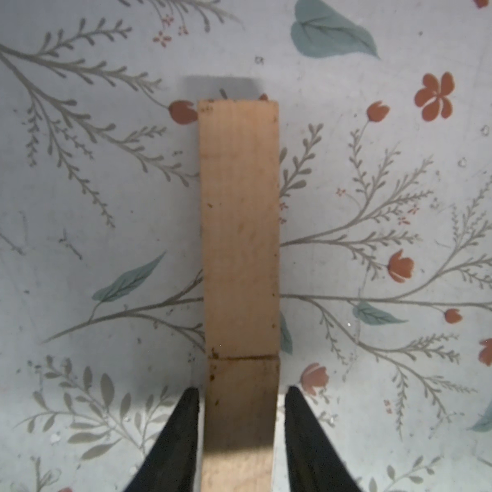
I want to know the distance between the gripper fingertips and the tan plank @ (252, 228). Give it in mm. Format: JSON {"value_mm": 56}
